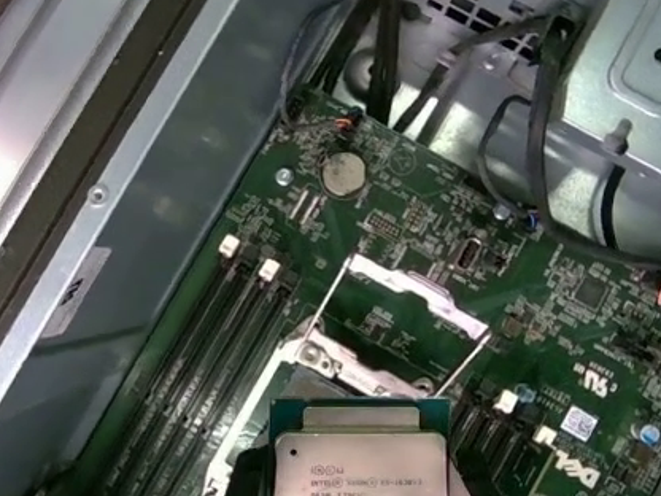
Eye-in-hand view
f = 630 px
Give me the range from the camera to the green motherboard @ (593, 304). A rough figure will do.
29 cm.
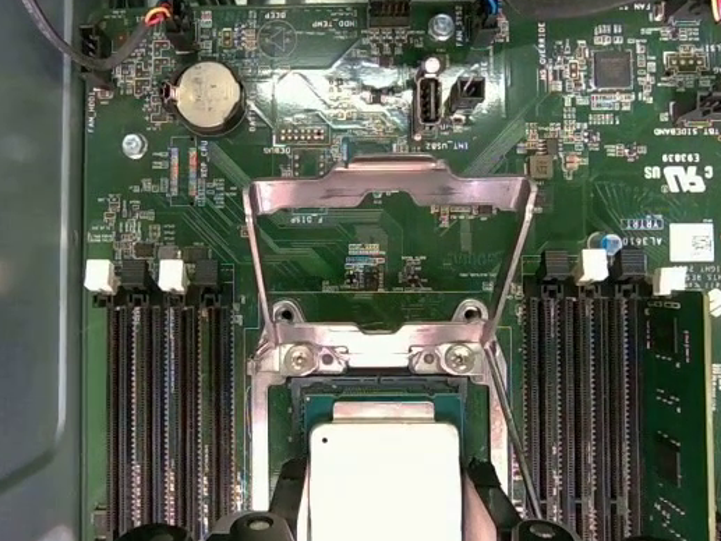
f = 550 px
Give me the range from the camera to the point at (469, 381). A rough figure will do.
16 cm.
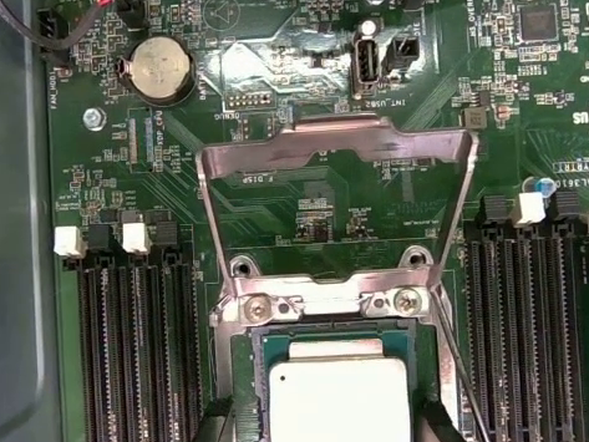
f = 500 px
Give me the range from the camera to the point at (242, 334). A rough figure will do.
16 cm.
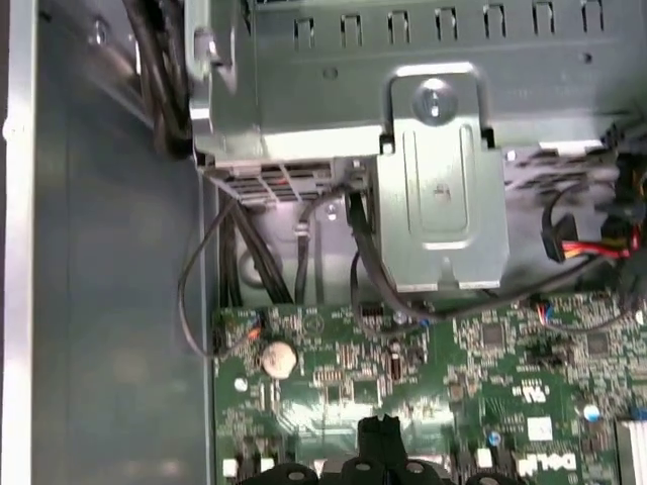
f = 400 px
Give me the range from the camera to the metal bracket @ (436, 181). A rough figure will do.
15 cm.
